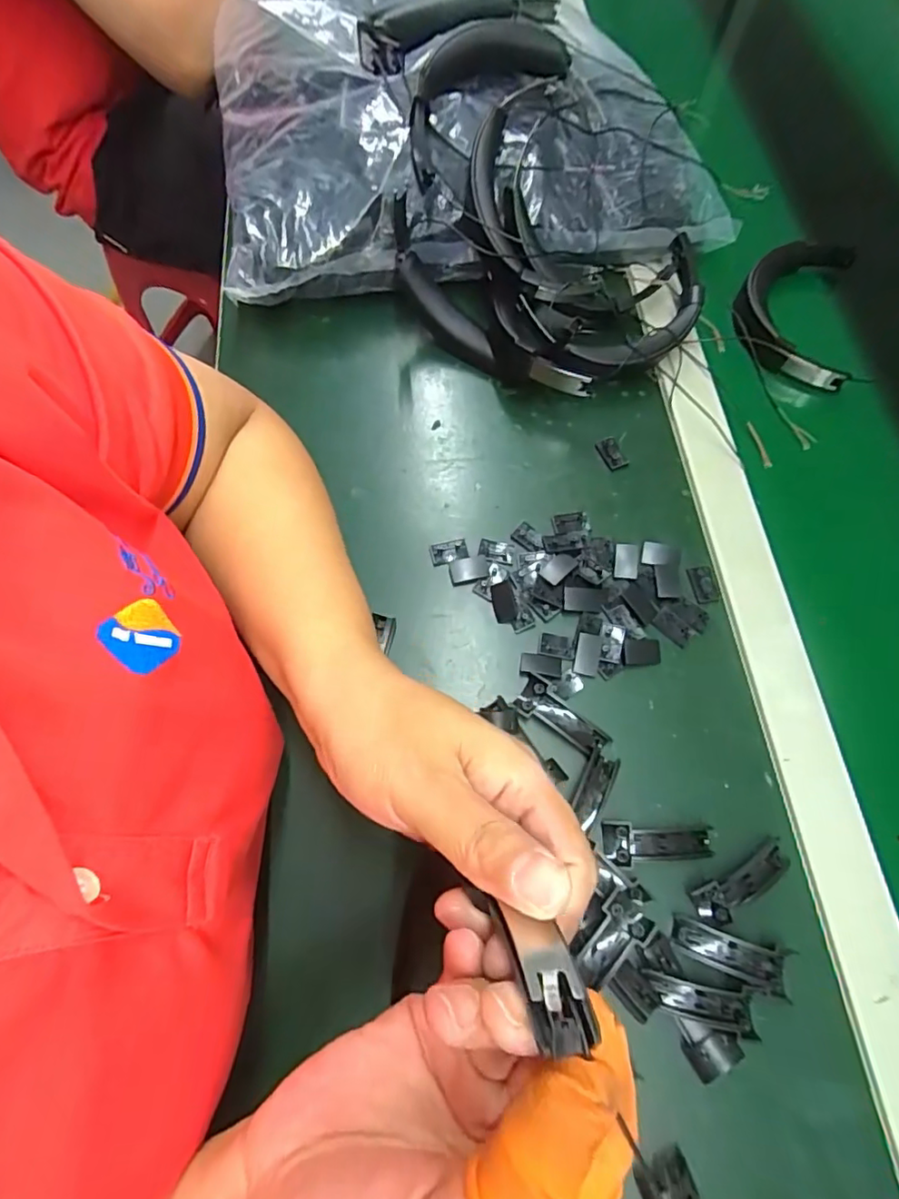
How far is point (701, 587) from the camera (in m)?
0.379
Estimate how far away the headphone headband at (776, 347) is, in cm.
47.4
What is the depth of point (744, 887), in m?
0.301
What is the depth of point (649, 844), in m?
0.312
